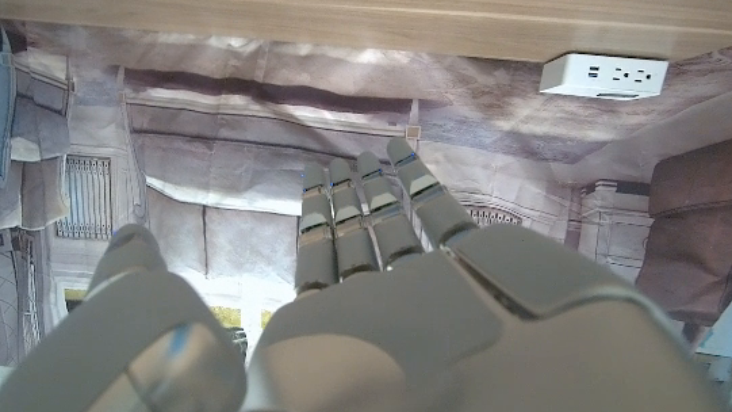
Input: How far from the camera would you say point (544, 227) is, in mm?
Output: It's 585 millimeters away.
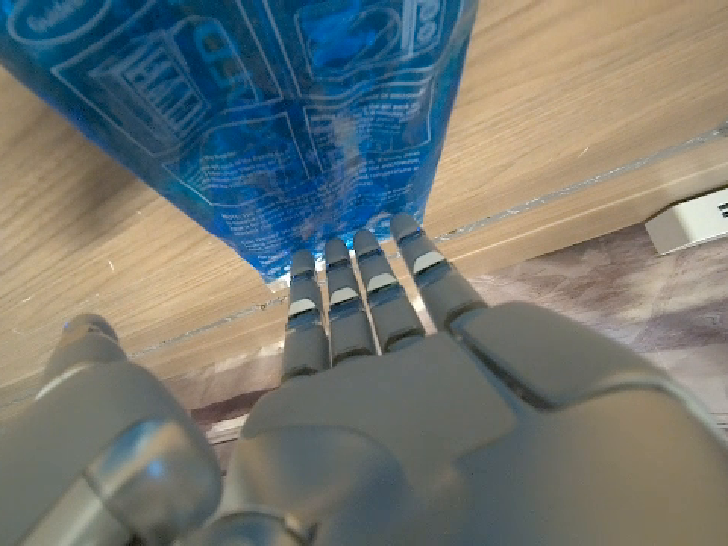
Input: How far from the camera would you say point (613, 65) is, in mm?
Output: It's 155 millimeters away.
